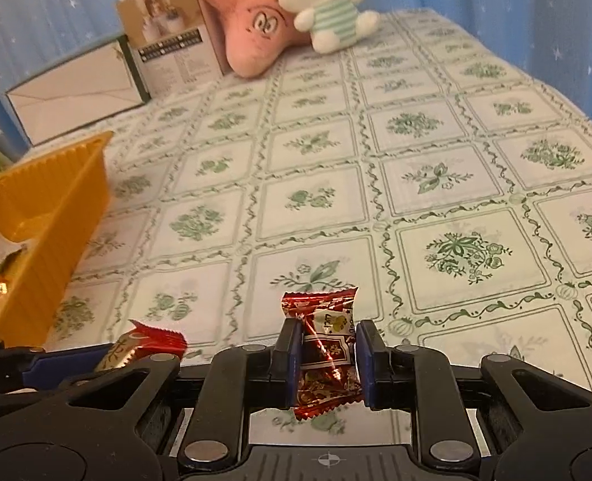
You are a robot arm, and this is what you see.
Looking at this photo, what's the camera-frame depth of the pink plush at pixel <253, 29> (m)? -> 0.568 m
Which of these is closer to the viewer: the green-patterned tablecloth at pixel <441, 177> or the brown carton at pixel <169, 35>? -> the green-patterned tablecloth
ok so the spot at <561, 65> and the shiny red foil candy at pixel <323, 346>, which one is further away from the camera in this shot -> the spot at <561, 65>
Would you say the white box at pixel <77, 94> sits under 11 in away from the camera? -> no
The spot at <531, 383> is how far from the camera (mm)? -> 74 mm
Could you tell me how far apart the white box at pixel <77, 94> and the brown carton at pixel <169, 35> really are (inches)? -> 7.7 in
